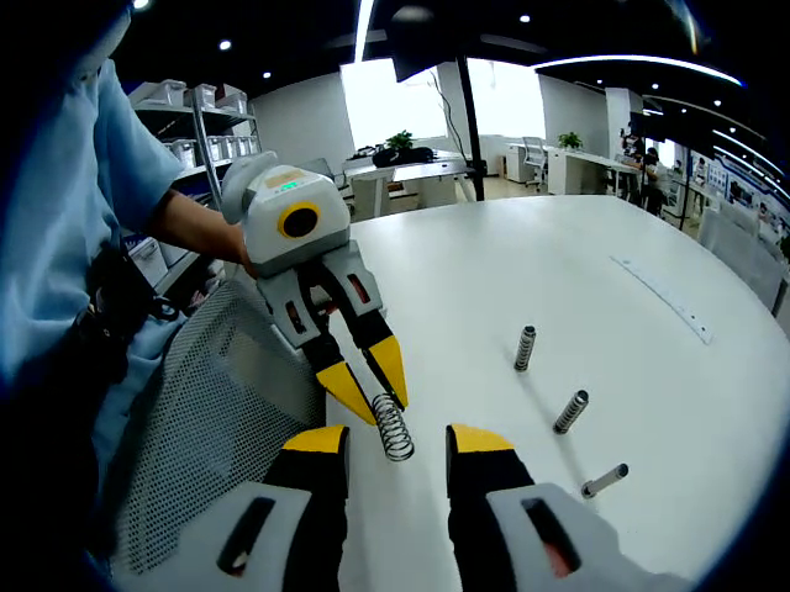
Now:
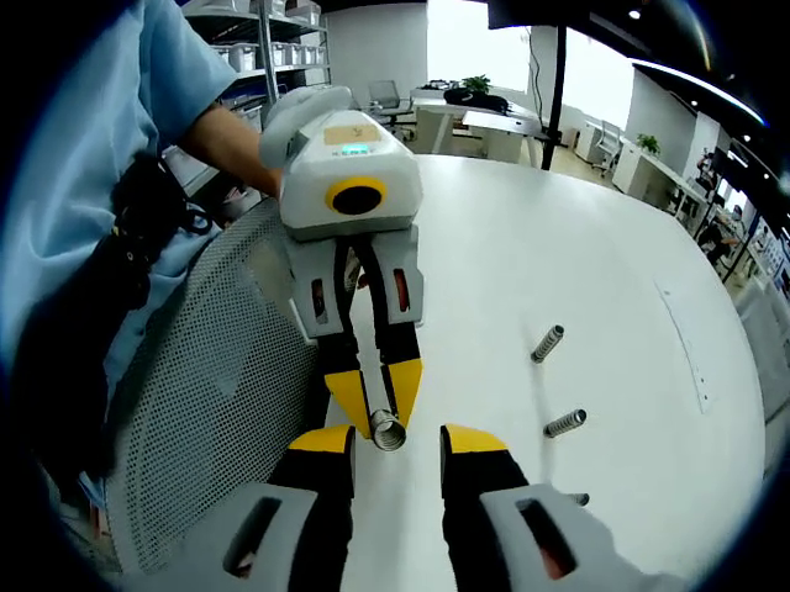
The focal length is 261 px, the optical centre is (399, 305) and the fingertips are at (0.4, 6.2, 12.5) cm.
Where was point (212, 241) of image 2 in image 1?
[183, 325]
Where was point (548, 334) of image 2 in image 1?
[522, 338]
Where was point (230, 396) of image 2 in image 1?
[224, 476]
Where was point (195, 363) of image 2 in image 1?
[184, 444]
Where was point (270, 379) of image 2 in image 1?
[262, 461]
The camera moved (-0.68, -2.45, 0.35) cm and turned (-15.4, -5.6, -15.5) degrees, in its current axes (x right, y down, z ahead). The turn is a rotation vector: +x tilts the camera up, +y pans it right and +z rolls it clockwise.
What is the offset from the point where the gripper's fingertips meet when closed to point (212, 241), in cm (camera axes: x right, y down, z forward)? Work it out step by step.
In image 1: (183, 325)
Lens distortion: too large to triangulate
Depth by eye: about 18.7 cm
Right of the camera: about -16.9 cm
Down from the camera: about -5.9 cm
Offset = (right, down, depth) - fingertips = (-16.9, -5.9, 18.7) - (0.4, 6.2, 12.5) = (-17.3, -12.1, 6.2) cm
Between the fingers? no
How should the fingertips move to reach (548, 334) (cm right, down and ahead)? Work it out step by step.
In image 1: (522, 338)
Lens distortion: large, but it mostly cancels out here
Without the rotation = (522, 338) rotated by (15.4, 5.6, 15.5) degrees = (548, 305)
Shift in y = 305 - 334 = -29 px
Pixels from centre = 305 - 305 = 0 px
Depth = (focal length * move down - pixels from centre * move ahead) / shift = (261 * (-2.45) - 0 * 0.35) / (-29) = (-639.45 - 0) / (-29) = -639.45 / (-29) = 22.1 cm
Right of the camera: about 14.4 cm
Down from the camera: about 2.8 cm
Offset = (right, down, depth) - fingertips = (14.4, 2.8, 22.1) - (0.4, 6.2, 12.5) = (14.0, -3.4, 9.6) cm
Between the fingers? no
